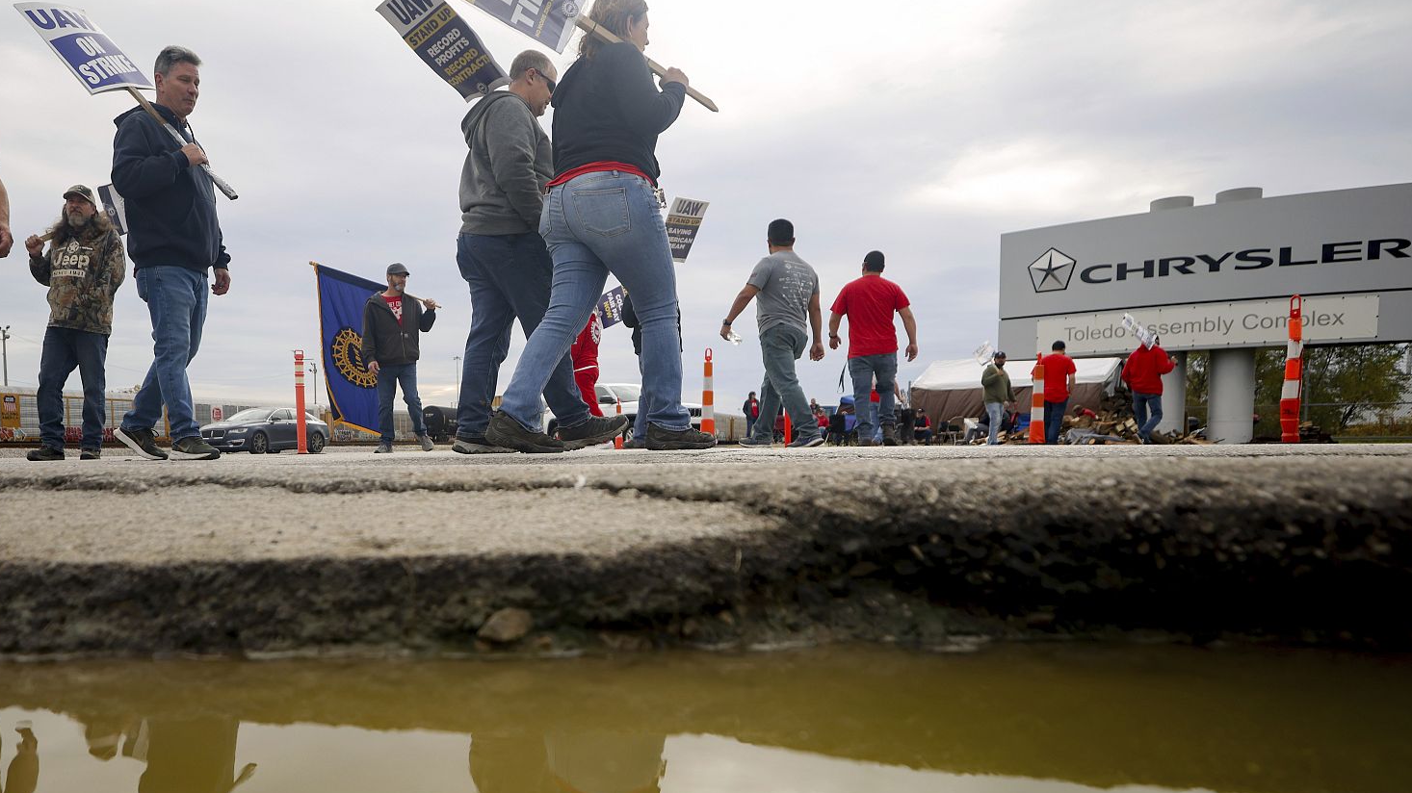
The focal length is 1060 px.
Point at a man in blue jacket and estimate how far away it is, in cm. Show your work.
Position in the image: (168, 250)
Edges: (168, 47), (171, 450)
Span in the image = √((171 - 168)² + (450 - 47)²) = 403 px
Actual span ≈ 181.2 cm
Distance from the camera = focal length · actual span / span in the image = 1060 · 181.2 / 403 = 476.6 cm
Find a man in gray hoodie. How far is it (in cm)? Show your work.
Position in the image: (511, 254)
Edges: (505, 450), (511, 62)
Span in the image = √((511 - 505)² + (450 - 62)²) = 388 px
Actual span ≈ 168.6 cm
Distance from the camera = focal length · actual span / span in the image = 1060 · 168.6 / 388 = 460.6 cm
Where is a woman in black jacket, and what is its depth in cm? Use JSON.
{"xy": [608, 228], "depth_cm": 402.2}
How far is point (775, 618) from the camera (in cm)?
230.8
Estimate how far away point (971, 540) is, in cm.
238.9
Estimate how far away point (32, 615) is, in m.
2.21
